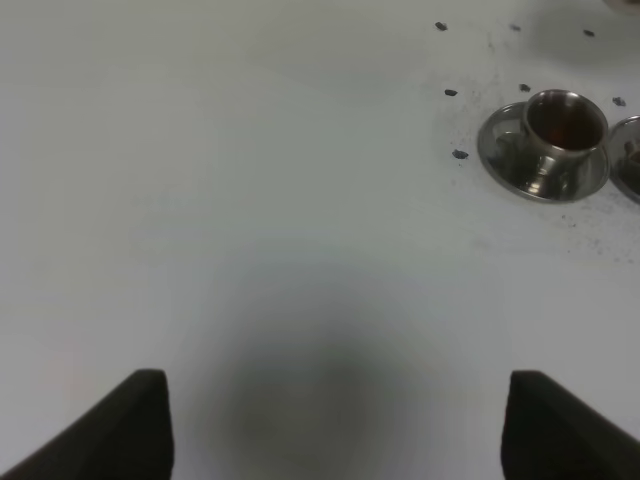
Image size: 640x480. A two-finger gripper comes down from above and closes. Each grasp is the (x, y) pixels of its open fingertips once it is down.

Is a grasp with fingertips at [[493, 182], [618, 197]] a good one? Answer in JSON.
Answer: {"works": false, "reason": "slips"}

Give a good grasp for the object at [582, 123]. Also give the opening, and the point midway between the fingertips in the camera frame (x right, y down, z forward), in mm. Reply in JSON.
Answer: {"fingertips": [[485, 147], [609, 149]], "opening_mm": 89, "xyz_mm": [161, -62, 429]}

